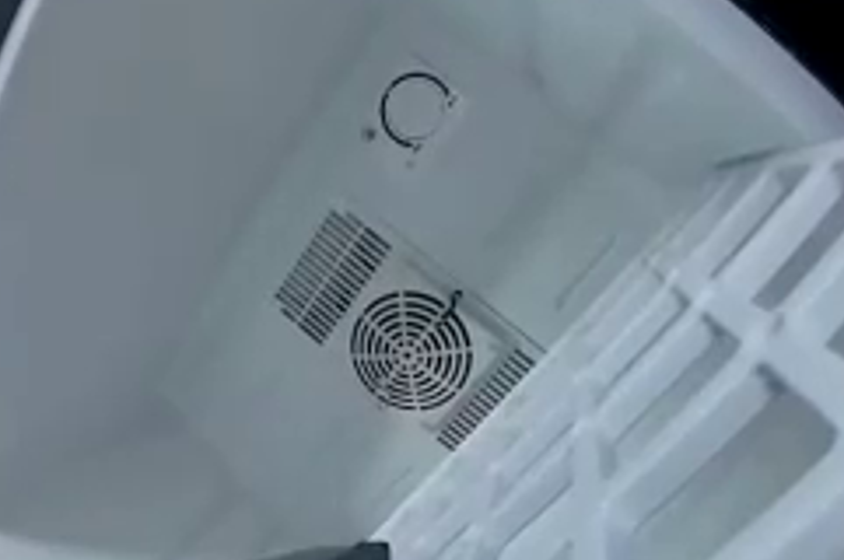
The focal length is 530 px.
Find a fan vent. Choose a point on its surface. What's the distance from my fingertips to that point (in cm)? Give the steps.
Where the fingertips would meet: pixel (432, 534), depth ≈ 10.7 cm
Fan vent: pixel (411, 337), depth ≈ 33.2 cm
Forward = object depth - fingertip depth = 33.2 - 10.7 = 22.5 cm
Right of the fingertips ≈ -2.7 cm
Down from the fingertips ≈ -2.0 cm
Total distance = sqrt(forward^2 + right^2 + down^2) = sqrt(22.5^2 + (-2.7)^2 + (-2.0)^2) = 22.7 cm
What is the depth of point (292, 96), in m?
0.28
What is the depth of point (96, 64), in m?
0.15
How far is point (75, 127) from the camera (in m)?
0.16
